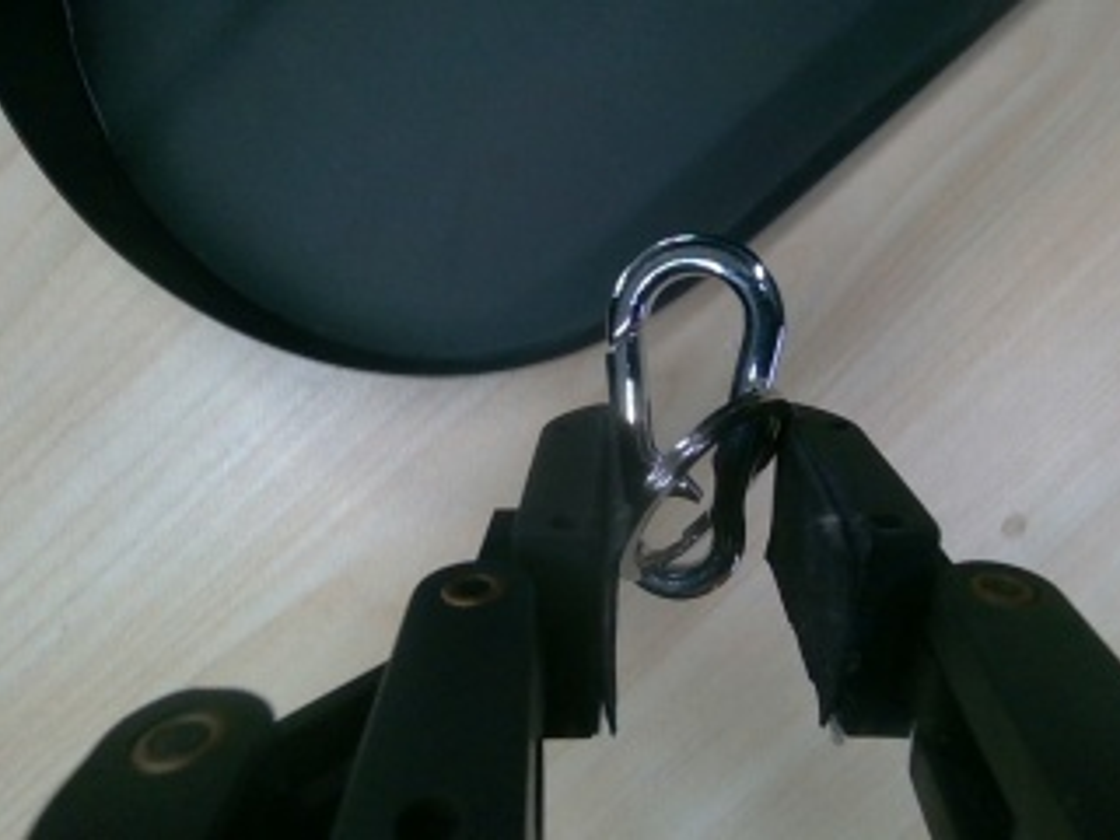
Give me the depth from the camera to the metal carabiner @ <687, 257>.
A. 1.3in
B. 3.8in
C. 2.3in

B

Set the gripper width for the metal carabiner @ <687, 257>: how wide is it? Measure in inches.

0.8in

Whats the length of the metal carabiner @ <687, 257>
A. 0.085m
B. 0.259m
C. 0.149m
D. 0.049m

D

